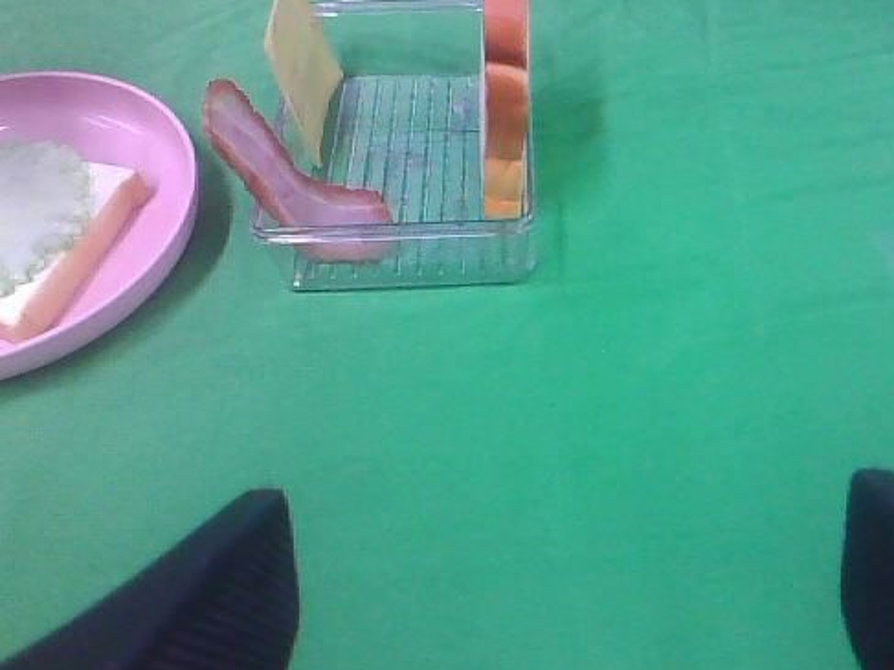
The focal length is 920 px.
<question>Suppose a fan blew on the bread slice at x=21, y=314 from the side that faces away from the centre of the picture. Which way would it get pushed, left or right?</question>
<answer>Right.</answer>
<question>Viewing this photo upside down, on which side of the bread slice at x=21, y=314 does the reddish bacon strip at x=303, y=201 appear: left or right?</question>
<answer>Left.</answer>
